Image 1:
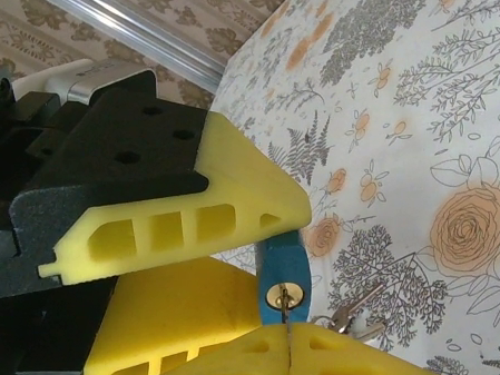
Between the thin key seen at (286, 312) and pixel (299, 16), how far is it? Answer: 468 mm.
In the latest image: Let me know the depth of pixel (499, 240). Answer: 166 mm.
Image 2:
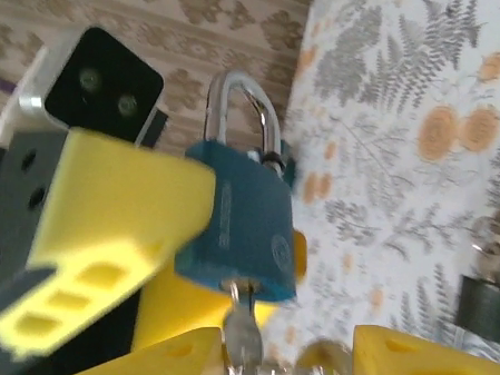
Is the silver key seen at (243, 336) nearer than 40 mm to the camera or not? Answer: No.
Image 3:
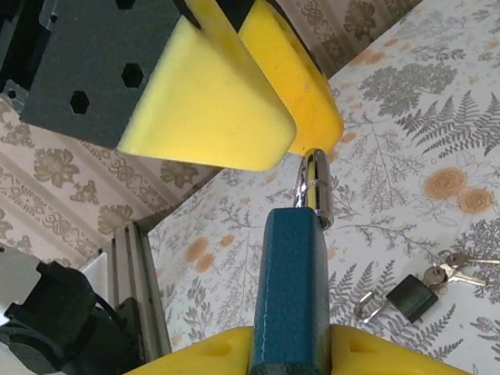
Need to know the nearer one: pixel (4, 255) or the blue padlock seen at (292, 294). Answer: The blue padlock seen at (292, 294).
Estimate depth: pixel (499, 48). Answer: 488 mm.
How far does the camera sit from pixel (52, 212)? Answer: 746 mm.
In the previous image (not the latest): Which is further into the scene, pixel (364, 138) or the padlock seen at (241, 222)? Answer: Pixel (364, 138).
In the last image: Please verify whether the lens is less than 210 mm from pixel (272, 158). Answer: Yes.
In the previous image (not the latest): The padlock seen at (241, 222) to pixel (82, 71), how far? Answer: 100 mm.
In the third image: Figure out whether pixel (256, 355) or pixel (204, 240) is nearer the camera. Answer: Pixel (256, 355).
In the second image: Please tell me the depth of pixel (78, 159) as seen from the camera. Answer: 104 mm.
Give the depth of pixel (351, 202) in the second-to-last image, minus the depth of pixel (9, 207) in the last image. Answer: -324 mm.
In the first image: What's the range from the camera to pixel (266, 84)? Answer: 516 mm.
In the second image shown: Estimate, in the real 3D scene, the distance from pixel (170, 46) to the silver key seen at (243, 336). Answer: 644 mm.
